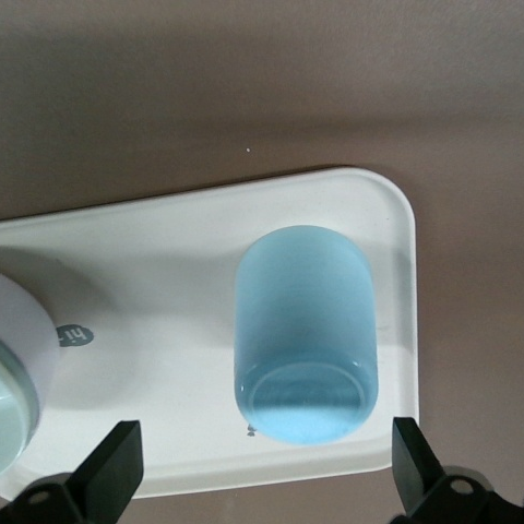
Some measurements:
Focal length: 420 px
Prompt: So, the white tray near <138, 272> or the blue cup near <306, 343>, which would you say is closer to the gripper's fingertips?
Response: the blue cup

Prompt: In this photo, is the gripper on the left or the right side of the white bowl near <0, 335>?
Response: right

